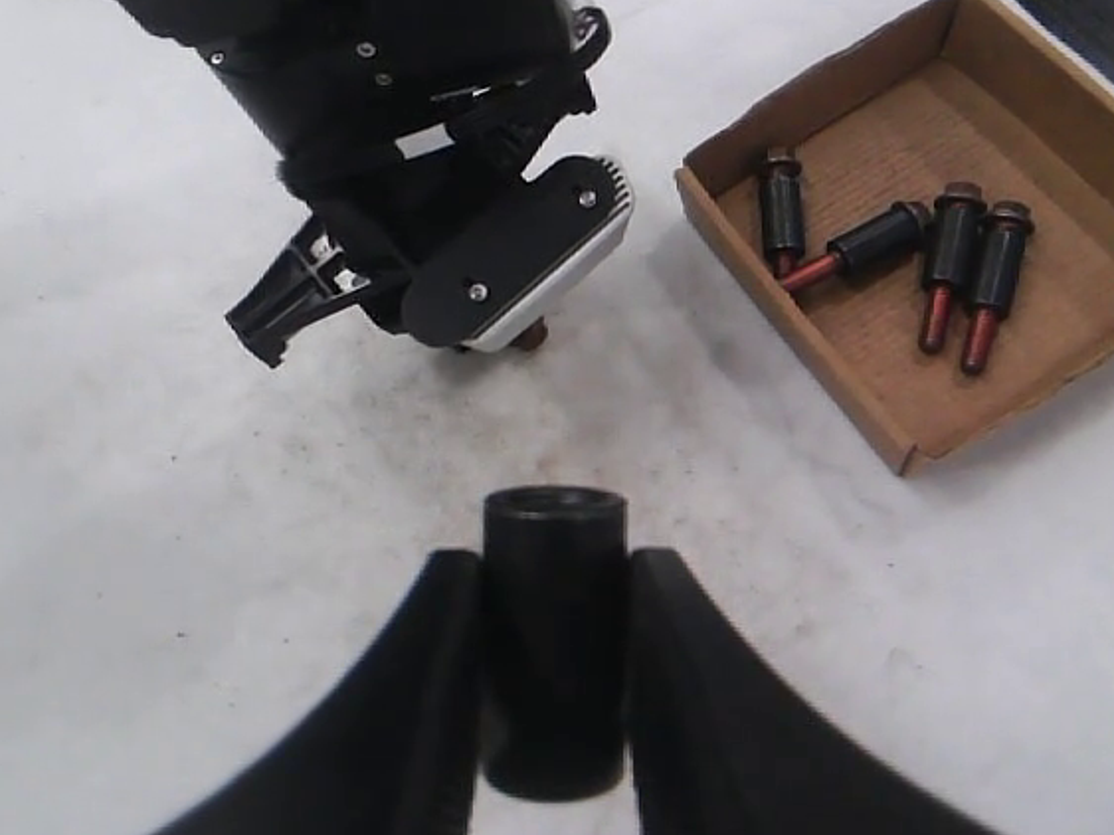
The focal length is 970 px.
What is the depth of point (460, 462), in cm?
42.2
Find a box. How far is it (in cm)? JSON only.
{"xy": [792, 325], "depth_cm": 38.3}
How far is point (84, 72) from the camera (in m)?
0.543
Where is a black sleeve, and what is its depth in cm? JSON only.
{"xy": [557, 642], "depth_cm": 10.9}
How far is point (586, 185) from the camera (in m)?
0.278
